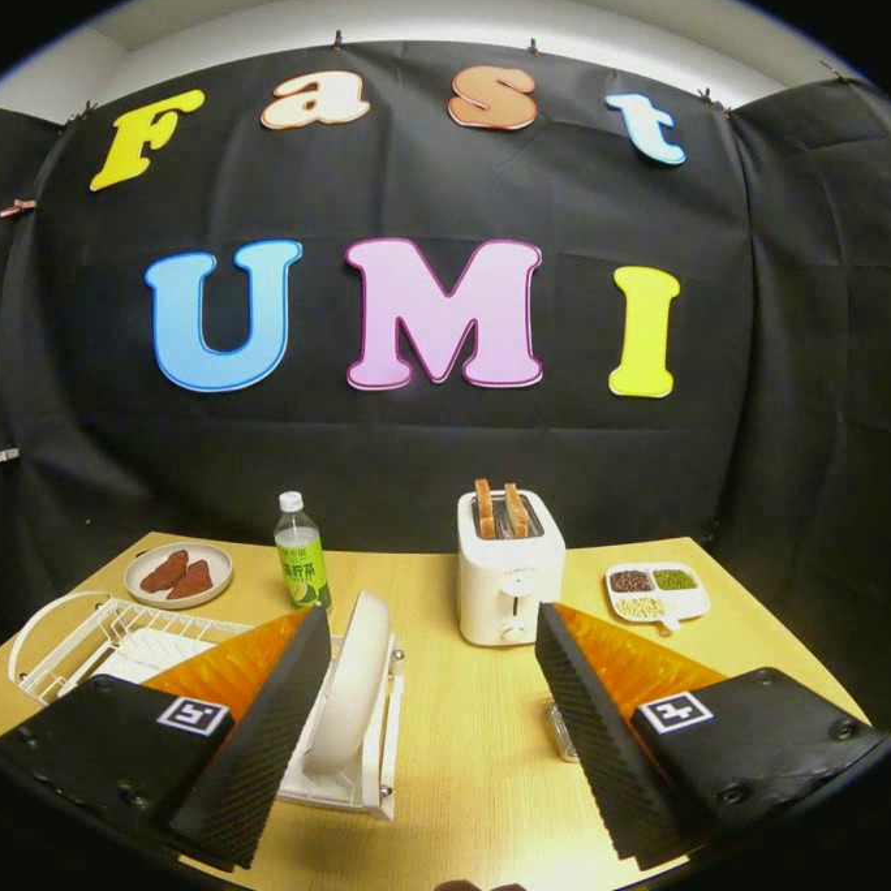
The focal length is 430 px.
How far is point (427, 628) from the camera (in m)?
0.523
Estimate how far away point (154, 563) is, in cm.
57.0
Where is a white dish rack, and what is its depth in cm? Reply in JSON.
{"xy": [132, 638], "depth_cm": 39.3}
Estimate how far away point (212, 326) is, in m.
0.640
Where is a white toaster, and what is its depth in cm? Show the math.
Position in the image: (508, 567)
Endpoints: (459, 568), (564, 567)
Span in the image = √((564 − 459)² + (568 − 567)²) = 105 px
Real span ≈ 11.6 cm
Distance = focal length × real span ÷ span in the image = 430 × 11.6 ÷ 105 = 47.5 cm
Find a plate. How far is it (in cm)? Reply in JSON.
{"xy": [201, 550], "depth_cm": 62.9}
